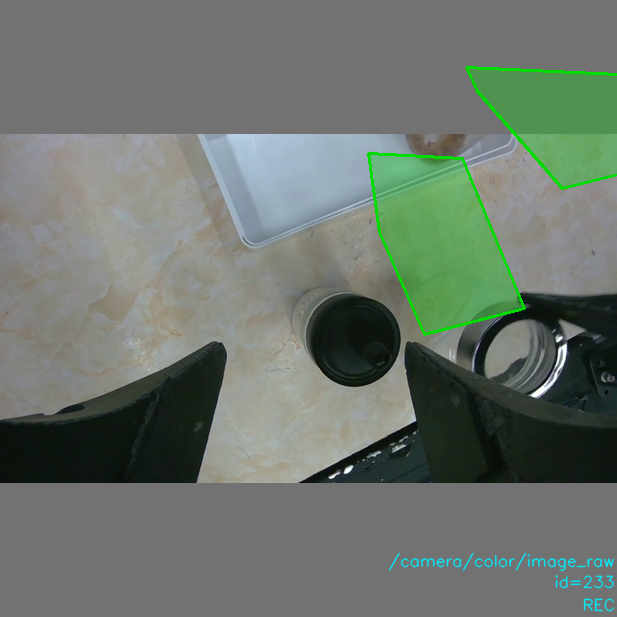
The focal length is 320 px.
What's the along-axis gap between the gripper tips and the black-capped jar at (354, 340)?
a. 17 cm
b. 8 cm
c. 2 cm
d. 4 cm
d.
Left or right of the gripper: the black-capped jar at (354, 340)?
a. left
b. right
b.
